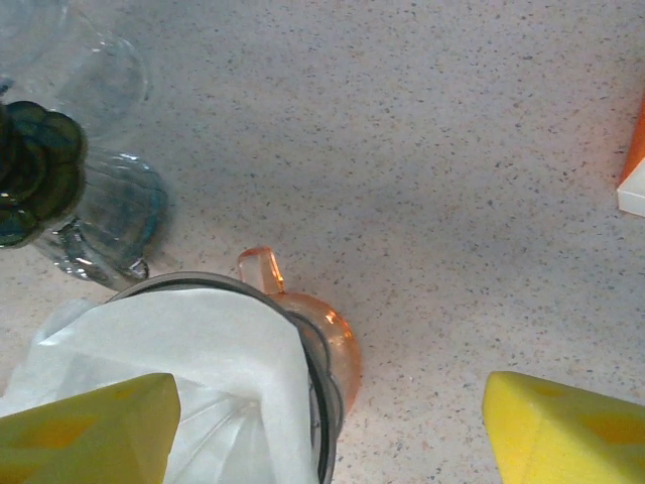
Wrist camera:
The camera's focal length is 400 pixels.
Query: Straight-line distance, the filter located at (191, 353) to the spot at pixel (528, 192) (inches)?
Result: 10.5 in
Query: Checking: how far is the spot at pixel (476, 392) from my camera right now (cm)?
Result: 26.8 cm
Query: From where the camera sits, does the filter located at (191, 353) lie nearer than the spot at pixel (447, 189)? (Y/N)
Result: Y
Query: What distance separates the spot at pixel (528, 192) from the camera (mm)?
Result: 293 mm
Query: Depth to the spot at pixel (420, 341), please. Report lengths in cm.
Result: 28.1 cm
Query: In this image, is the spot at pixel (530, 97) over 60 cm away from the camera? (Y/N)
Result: N
